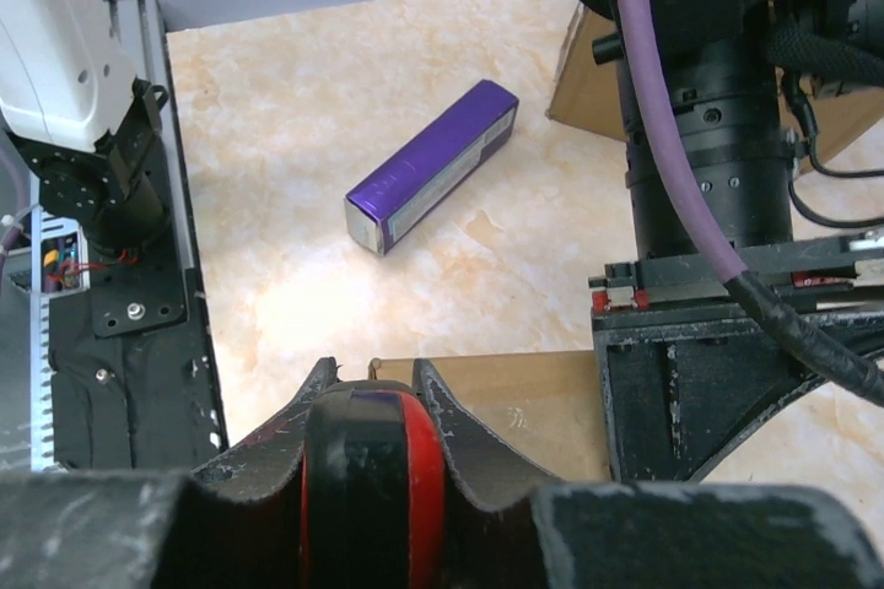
Input: With the white label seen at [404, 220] as the goal, is the required motion of the box seen at [585, 101] to the left or to the right in the image?
[A] left
[B] right
Output: [A]
Input: The purple carton seen at [436, 160] doesn't move. Which way, right or left, does the box seen at [585, 101] need to travel in the image to reach it?
[A] left
[B] right
Output: [A]
Input: Which way, up or down in the image, would the box seen at [585, 101] have to slide to end up at the white label?
[A] up
[B] down
Output: [B]
Input: Would the purple carton seen at [436, 160] turn out narrow enough for fingers spreading to 0.1 m?
[A] Yes
[B] No
Output: [A]
